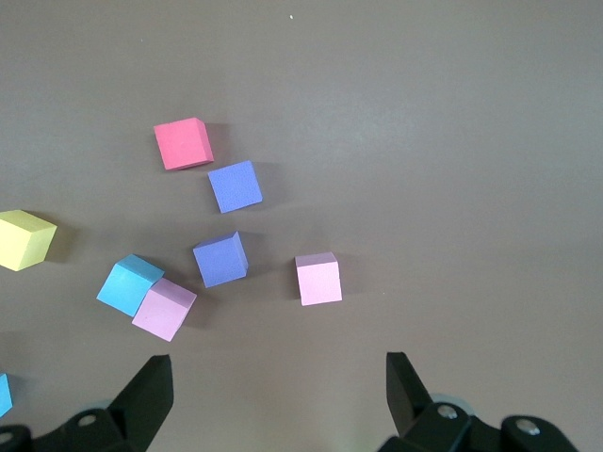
Prompt: remaining end effector advance to the purple block near 317,268?
A. 366 mm B. 799 mm C. 77 mm D. 168 mm
Response: A. 366 mm

Prompt: You're looking through the wrist camera. How would you move to aim straight at the pink cube near 183,140?
A. right 150 mm, up 138 mm B. left 150 mm, down 138 mm C. right 150 mm, down 138 mm D. left 150 mm, up 138 mm
Response: D. left 150 mm, up 138 mm

Prompt: Which way to the light blue block near 133,275 from the tool tip, left or right?
A. left B. right
Response: A. left

